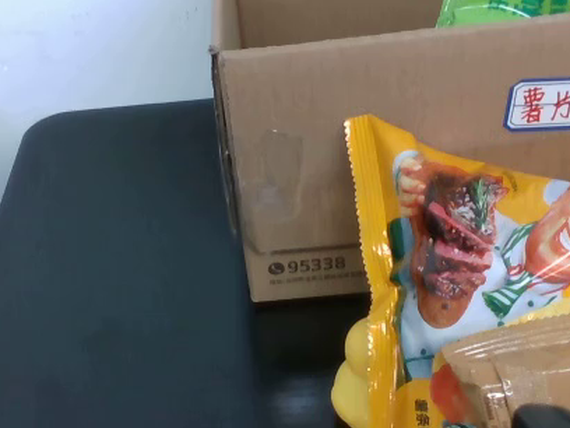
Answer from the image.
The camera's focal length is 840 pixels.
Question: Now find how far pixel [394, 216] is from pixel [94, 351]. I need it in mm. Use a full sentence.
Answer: Measured point to point, pixel [94, 351] and pixel [394, 216] are 174 millimeters apart.

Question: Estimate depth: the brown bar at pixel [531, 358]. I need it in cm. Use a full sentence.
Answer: The range from the camera to the brown bar at pixel [531, 358] is 29.7 centimeters.

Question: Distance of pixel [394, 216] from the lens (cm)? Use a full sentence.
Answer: From the lens, pixel [394, 216] is about 34.7 centimeters away.

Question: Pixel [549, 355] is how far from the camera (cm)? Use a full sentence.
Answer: Pixel [549, 355] is at a depth of 29.9 centimeters.

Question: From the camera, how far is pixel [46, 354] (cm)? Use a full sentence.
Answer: The z-distance from the camera to pixel [46, 354] is 42.3 centimeters.

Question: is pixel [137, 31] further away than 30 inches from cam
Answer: No.

